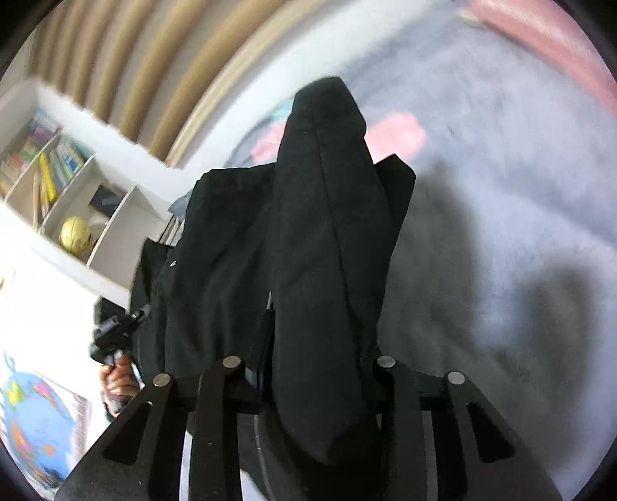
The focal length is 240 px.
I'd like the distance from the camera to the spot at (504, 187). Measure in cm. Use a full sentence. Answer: The camera depth at the spot at (504, 187) is 15.8 cm.
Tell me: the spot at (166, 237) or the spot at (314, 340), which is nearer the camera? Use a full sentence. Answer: Of the spot at (166, 237) and the spot at (314, 340), the shallower in depth is the spot at (314, 340).
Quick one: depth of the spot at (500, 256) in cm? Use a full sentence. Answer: From where the picture was taken, the spot at (500, 256) is about 14.2 cm away.
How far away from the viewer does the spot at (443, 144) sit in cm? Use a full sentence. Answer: The spot at (443, 144) sits 23.0 cm from the camera.
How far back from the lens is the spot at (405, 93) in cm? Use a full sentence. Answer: The distance between the lens and the spot at (405, 93) is 32.5 cm.
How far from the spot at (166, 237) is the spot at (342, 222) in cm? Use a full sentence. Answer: The distance from the spot at (342, 222) to the spot at (166, 237) is 137.4 cm.
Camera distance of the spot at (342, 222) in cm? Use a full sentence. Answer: The image puts the spot at (342, 222) at a depth of 10.9 cm.
